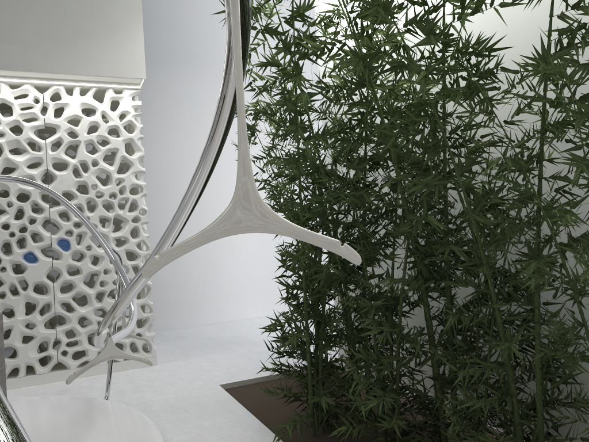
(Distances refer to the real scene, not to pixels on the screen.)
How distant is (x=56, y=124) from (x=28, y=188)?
0.74 metres

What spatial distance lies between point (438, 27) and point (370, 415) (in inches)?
106

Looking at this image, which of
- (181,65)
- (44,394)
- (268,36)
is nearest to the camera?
(44,394)

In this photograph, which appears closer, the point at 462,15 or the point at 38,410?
the point at 462,15

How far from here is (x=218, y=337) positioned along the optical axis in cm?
707

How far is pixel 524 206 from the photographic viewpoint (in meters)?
2.30

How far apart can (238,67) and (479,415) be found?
7.88 ft

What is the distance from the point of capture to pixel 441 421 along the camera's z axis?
307 centimetres

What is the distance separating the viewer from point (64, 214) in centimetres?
644

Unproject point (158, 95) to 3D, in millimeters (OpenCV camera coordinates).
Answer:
(-2162, -1998, 8107)

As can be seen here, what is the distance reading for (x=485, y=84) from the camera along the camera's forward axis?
239 cm

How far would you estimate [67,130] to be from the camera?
5467 millimetres

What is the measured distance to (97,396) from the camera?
184 inches

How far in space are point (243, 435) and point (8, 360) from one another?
2.97 m

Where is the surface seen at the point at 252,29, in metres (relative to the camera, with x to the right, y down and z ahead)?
(-0.26, -1.19, 3.16)

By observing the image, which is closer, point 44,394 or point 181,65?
point 44,394

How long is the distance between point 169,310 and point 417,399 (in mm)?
5520

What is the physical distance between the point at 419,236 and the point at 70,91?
14.6ft

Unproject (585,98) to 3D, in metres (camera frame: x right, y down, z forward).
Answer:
(1.18, -0.50, 2.07)

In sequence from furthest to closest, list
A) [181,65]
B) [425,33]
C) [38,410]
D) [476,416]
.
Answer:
[181,65]
[38,410]
[476,416]
[425,33]

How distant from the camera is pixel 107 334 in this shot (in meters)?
2.49

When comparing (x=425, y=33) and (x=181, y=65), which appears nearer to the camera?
(x=425, y=33)

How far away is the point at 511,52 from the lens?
3.12 m
